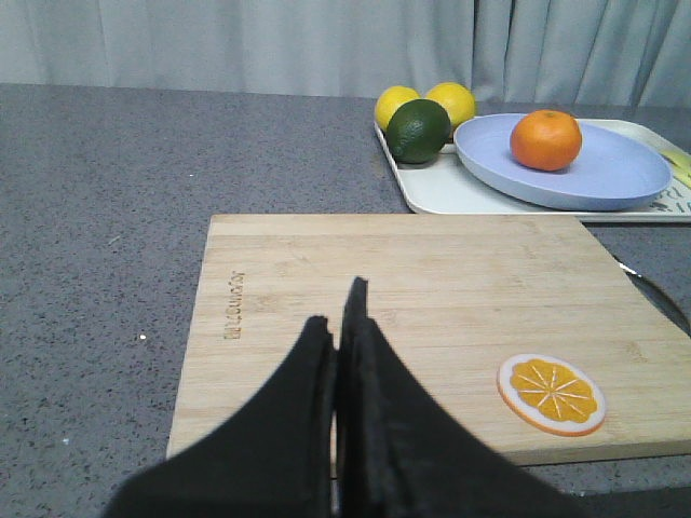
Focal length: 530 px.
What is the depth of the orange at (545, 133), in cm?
58.4
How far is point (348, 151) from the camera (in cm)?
62.7
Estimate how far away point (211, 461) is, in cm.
6.3
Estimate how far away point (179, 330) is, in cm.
35.2
